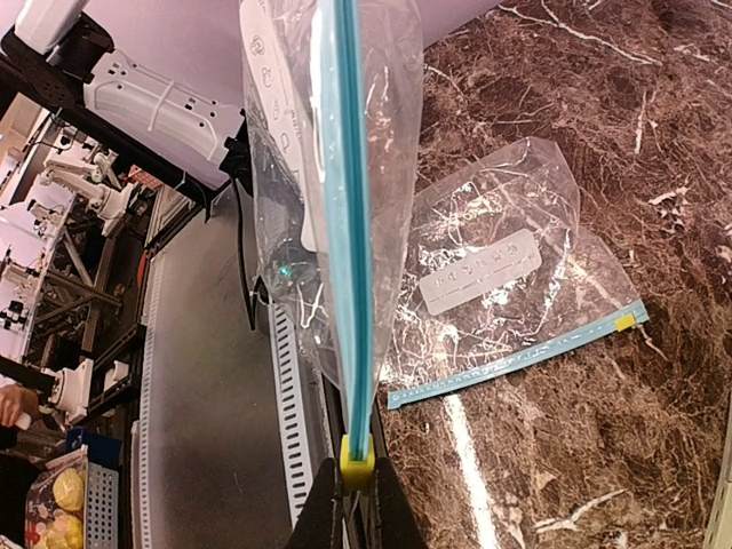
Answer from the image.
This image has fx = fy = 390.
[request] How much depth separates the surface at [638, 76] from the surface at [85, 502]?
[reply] Taking the surface at [638, 76] as the reference, the surface at [85, 502] is farther away by 24.1cm.
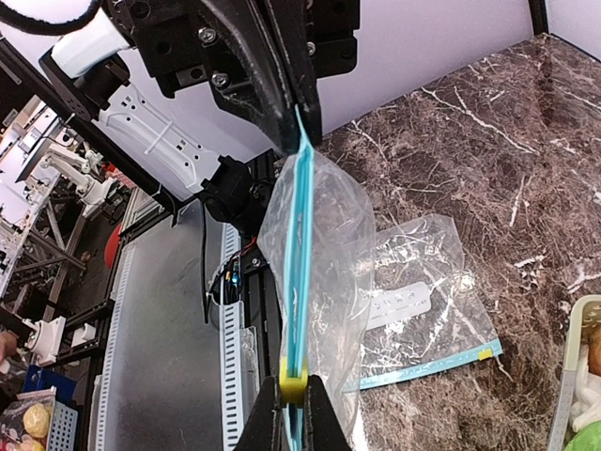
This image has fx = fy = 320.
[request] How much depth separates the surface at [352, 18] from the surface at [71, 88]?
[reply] Taking the surface at [352, 18] as the reference, the surface at [71, 88] is farther away by 20.5cm.
